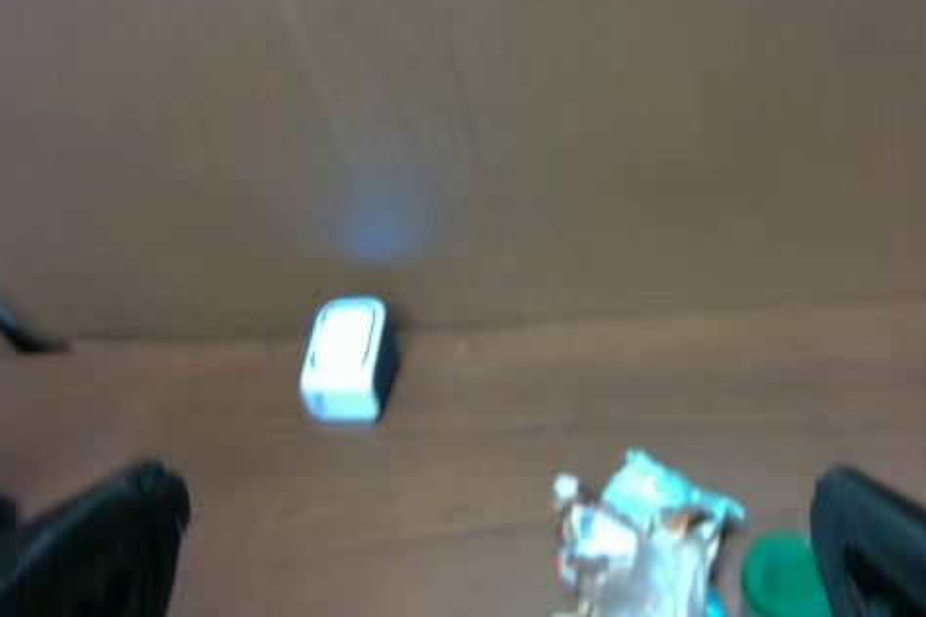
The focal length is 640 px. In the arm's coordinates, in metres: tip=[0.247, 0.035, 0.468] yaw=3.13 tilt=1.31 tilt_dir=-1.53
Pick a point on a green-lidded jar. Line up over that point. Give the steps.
Green-lidded jar: pixel (774, 551)
Where the gripper would land: below the image
Error right in the image ~ 0.114 m
Error up in the image ~ 0.170 m
Image right, in the arm's axes = (cos(yaw), sin(yaw)) = (cos(3.13), sin(3.13)) = (-1.000, 0.012)
Image up, in the arm's axes = (-sin(yaw), cos(yaw)) = (-0.012, -1.000)
Move = error right * image right + error up * image up = 0.114 * (-1.000, 0.012) + 0.170 * (-0.012, -1.000) = (-0.116, -0.169) m
Goal = tip + move = (0.247, 0.035) + (-0.116, -0.169) = (0.131, -0.134) m
Length of the move = sqrt((-0.116)**2 + (-0.169)**2) = 0.205 m
Lined up already (within 0.02 m)? 0.205 >= 0.02, so no
